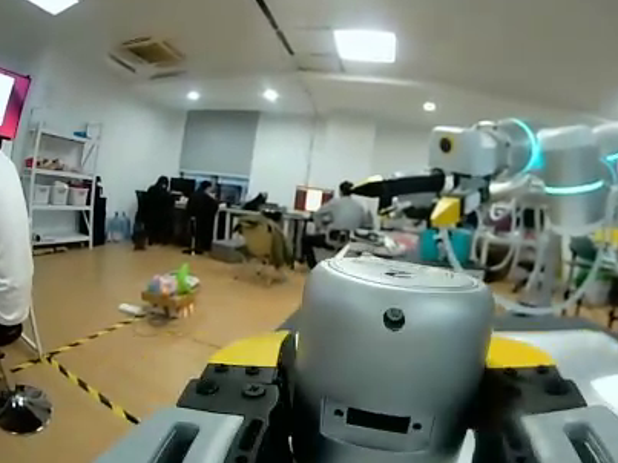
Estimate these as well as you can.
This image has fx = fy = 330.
In this picture, how far from the camera is the spot at pixel (281, 210)? In m, please.
4.86
In this picture, how far from the camera is the spot at pixel (226, 190)? In m, please.
5.16
In this picture, how far from the camera is the spot at pixel (356, 172)? In m, please.
4.69
In this picture, how far from the camera is the spot at pixel (359, 319)? In m, please.
0.07
In this picture, how far from the camera is the spot at pixel (549, 339)? In m, please.
0.46
In this picture, how far from the camera is the spot at pixel (216, 227)? In m, please.
5.18
From where this photo was taken, how far away is the spot at pixel (493, 82)? In m, please.
3.02
